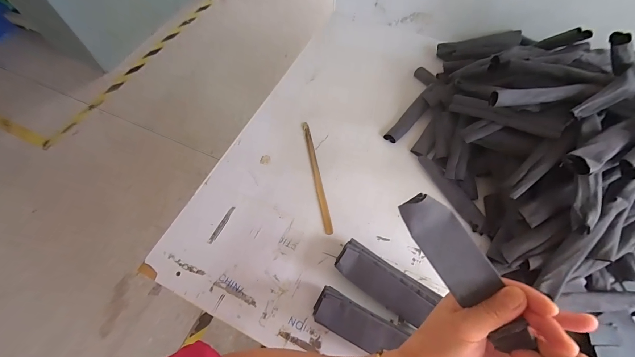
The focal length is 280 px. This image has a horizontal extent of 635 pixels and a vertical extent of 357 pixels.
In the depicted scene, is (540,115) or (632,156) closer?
(632,156)

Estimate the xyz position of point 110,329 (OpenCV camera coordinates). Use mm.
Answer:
(-857, 625, 1151)

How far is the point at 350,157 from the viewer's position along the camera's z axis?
0.617m

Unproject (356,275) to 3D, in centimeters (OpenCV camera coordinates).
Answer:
(6.3, 15.9, 45.7)

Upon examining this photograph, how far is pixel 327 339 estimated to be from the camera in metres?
0.448

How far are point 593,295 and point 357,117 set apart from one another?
1.717ft

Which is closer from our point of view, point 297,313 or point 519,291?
point 519,291

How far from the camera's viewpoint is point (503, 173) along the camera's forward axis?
0.523 m

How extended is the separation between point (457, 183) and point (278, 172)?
366mm

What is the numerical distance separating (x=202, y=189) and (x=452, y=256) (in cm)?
48.0

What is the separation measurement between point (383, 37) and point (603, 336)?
31.95 inches

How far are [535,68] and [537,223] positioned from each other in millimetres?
271

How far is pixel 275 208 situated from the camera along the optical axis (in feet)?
1.811

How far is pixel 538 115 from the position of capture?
18.50 inches

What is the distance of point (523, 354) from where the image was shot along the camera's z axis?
0.762 feet

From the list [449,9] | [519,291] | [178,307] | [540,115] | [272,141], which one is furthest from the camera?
[178,307]

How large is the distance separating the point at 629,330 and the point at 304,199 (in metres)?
0.558

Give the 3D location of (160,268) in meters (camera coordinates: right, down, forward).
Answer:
(-0.281, 0.160, 0.498)

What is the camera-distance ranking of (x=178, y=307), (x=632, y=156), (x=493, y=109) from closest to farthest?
(x=632, y=156) < (x=493, y=109) < (x=178, y=307)

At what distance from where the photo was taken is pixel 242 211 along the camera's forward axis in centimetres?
55.4

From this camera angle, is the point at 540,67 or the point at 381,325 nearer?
the point at 381,325

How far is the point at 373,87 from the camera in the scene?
719mm

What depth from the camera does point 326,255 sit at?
509mm
